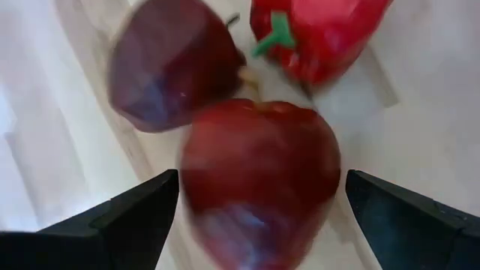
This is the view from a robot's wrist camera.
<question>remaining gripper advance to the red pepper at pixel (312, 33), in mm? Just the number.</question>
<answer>13</answer>
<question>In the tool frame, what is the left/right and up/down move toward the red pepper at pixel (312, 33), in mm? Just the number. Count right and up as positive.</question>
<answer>[19, 62]</answer>
